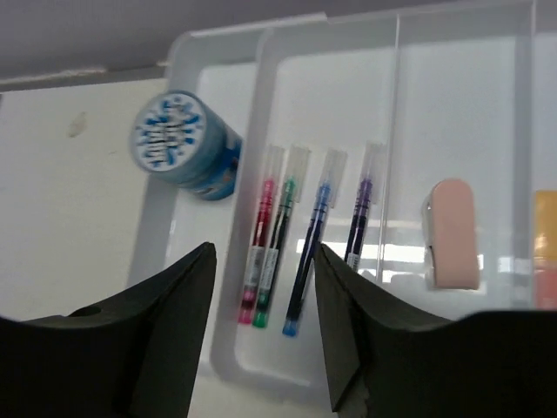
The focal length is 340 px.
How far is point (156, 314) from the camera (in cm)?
8.0
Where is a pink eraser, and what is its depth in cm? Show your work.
Location: (453, 233)
Edges: (446, 178), (453, 288)
Size in pixels = √((453 - 446)² + (288 - 178)²) = 110 px
Physical size ≈ 6.3 cm
Distance = focal length × physical size / size in pixels = 340 × 6.3 / 110 = 19.5 cm
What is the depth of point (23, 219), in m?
0.374
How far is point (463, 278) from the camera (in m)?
0.193
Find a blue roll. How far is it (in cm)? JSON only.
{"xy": [184, 151], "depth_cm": 22.9}
